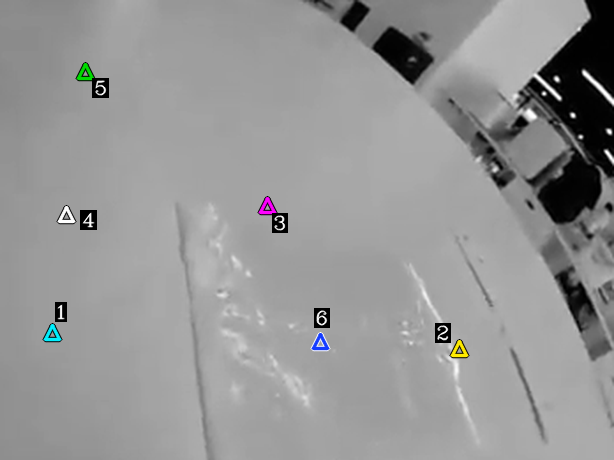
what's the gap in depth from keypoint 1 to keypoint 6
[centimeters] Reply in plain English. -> Relative to keypoint 1, keypoint 6 is further back by 8.3 cm.
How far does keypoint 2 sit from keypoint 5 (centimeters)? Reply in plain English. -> The distance separating keypoint 5 and keypoint 2 is roughly 39.1 cm.
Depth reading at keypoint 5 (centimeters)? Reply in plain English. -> The distance from the camera to keypoint 5 is 25.1 cm.
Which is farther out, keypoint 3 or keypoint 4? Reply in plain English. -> When keypoint 3 and keypoint 4 are compared by camera distance, the farther is keypoint 3.
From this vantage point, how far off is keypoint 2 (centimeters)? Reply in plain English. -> The distance from the camera to keypoint 2 is 29.4 cm.
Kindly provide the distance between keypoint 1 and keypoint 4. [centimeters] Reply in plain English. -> A straight line from keypoint 1 to keypoint 4 would be 6.6 cm long.
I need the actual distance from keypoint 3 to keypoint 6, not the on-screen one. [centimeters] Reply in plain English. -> The Euclidean distance from keypoint 3 to keypoint 6 measures 10.2 cm.
